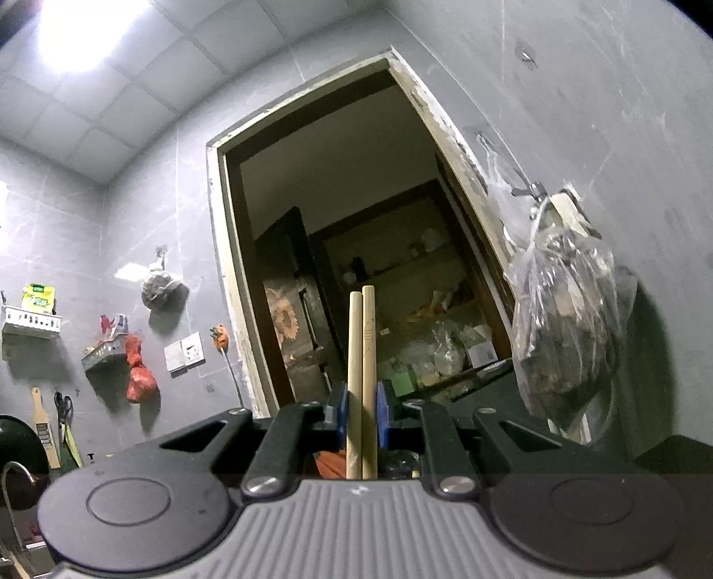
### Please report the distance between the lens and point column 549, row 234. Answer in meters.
The camera is 0.433 meters from point column 549, row 234.

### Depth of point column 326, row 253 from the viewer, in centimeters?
The camera is 222.7 centimeters from point column 326, row 253.

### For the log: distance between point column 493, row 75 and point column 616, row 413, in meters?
I'd say 0.761 meters.

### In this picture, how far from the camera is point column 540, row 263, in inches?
The camera is 17.0 inches from point column 540, row 263.

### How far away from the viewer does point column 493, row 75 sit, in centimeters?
54.4 centimeters or so.

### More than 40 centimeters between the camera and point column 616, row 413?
Yes

